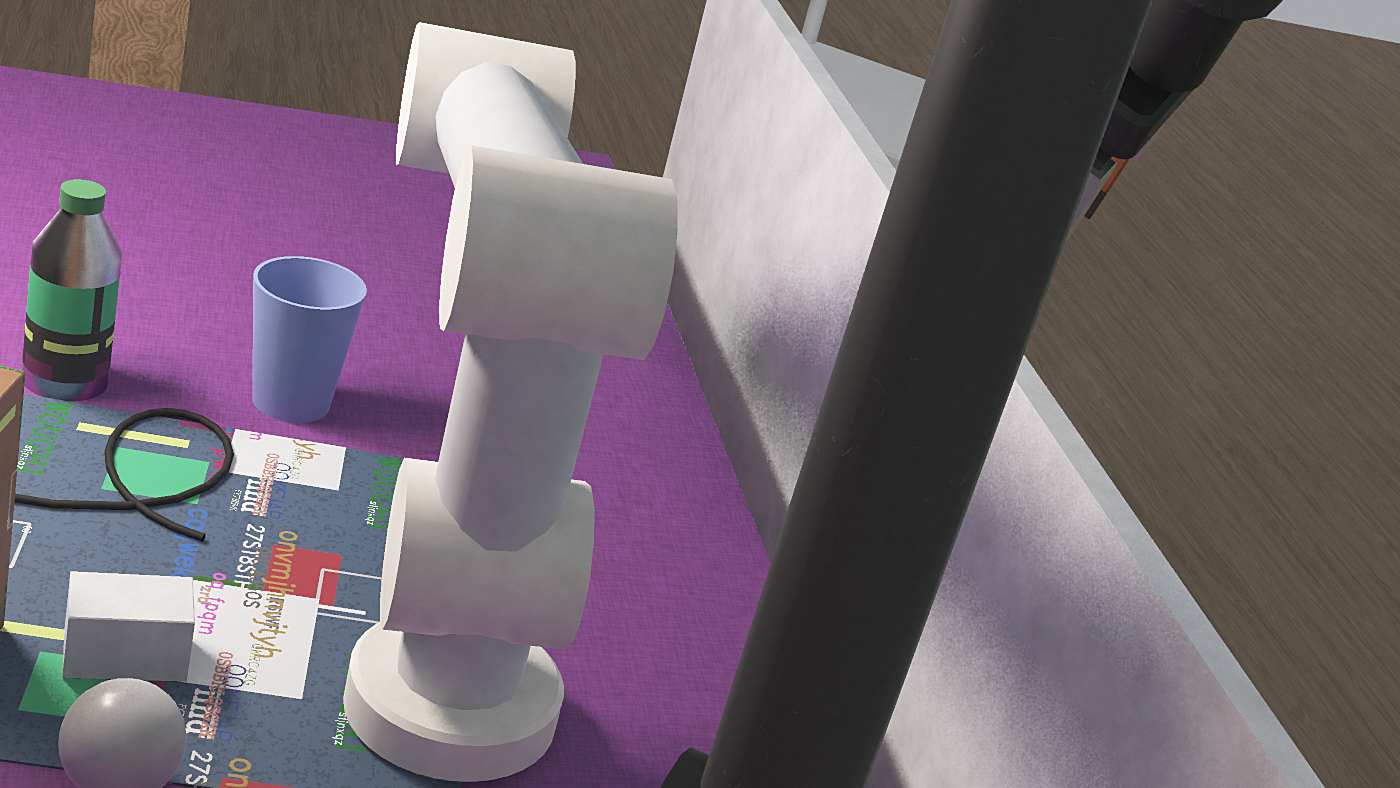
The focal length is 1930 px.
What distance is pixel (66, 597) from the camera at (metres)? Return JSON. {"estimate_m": 1.19}
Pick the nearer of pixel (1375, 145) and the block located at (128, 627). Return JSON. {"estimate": "block located at (128, 627)"}
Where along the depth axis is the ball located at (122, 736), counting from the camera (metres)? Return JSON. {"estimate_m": 1.01}
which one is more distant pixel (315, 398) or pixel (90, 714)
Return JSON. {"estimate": "pixel (315, 398)"}
